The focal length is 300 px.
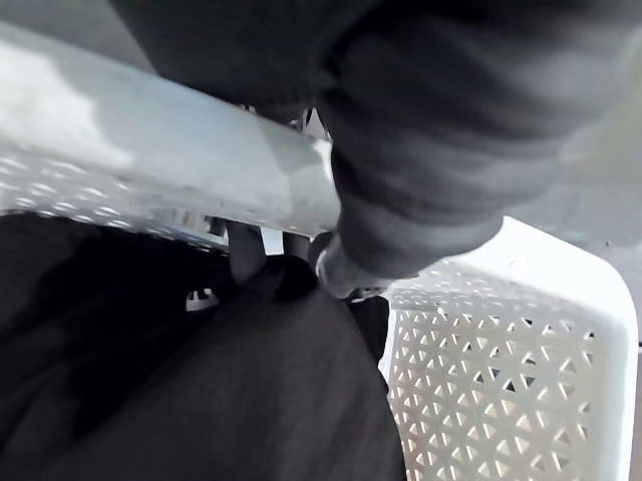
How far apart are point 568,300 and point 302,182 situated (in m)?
0.153

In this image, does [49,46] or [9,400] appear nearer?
[49,46]

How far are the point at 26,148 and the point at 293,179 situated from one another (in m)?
0.059

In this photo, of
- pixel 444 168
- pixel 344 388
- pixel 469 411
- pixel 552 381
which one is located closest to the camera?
pixel 444 168

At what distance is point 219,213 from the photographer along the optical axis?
88 millimetres

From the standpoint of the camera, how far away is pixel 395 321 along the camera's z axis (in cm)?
26.2

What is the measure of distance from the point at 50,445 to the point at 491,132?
0.486ft

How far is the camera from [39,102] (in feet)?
0.212

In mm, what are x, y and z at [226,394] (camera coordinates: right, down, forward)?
(-37, 52, 109)

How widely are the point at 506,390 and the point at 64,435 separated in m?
0.225

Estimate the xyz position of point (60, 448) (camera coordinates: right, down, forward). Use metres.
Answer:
(-0.085, 0.063, 0.096)

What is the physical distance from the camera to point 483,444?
0.203 meters

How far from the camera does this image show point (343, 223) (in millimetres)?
67

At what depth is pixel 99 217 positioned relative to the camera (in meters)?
0.152

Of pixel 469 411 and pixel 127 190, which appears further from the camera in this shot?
pixel 469 411

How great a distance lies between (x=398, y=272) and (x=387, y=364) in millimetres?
198

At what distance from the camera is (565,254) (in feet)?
0.421

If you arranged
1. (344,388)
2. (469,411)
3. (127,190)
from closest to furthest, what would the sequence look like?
(127,190)
(344,388)
(469,411)

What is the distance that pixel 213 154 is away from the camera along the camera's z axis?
0.072m

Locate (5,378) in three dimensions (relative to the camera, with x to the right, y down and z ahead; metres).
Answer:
(-0.117, 0.046, 0.108)

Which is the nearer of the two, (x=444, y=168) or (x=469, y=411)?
(x=444, y=168)

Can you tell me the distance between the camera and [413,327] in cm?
24.3

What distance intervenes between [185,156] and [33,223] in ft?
0.450
